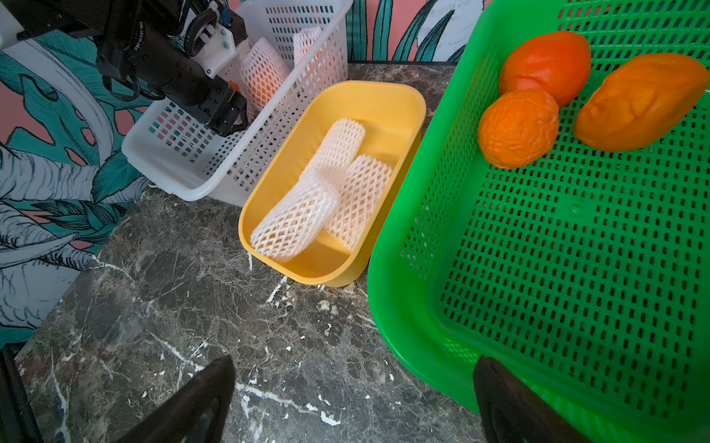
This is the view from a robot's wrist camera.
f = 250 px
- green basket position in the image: (575,268)
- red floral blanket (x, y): Not in the image.
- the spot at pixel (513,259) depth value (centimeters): 24
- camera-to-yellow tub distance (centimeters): 32
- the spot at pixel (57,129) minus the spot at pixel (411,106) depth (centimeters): 13
